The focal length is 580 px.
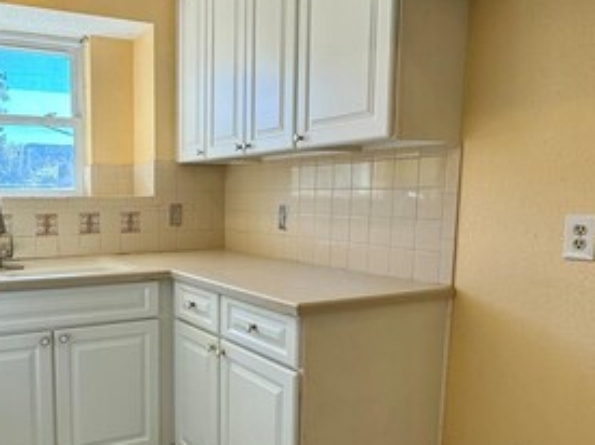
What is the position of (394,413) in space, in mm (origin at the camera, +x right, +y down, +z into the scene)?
(290, 612, 1896)

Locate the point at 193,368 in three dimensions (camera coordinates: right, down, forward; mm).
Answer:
(-407, 567, 2175)

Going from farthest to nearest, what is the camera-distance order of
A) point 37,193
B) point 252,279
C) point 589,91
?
1. point 37,193
2. point 252,279
3. point 589,91

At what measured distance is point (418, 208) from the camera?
2061mm

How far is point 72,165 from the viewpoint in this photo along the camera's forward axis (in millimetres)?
2897

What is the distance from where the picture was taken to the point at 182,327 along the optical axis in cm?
224

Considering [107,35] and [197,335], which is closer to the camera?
[197,335]

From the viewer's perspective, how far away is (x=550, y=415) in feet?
5.73

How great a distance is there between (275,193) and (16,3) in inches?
55.5

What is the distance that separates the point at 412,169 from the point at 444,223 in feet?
0.73

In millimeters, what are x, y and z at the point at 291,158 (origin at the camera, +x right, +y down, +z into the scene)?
(-51, -262, 2560)

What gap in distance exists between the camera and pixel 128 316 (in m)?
2.21

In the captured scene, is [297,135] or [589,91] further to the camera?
[297,135]

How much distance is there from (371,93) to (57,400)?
5.09ft

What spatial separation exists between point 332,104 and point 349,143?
5.5 inches

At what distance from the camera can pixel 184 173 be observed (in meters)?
2.96

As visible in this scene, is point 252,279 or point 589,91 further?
point 252,279

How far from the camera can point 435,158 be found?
2.02 metres

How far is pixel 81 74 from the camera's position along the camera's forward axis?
2.91 meters

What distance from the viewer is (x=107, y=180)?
116 inches

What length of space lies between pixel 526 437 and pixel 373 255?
746mm

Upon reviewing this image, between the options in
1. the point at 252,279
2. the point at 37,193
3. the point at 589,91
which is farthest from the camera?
the point at 37,193

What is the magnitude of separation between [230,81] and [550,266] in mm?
1380
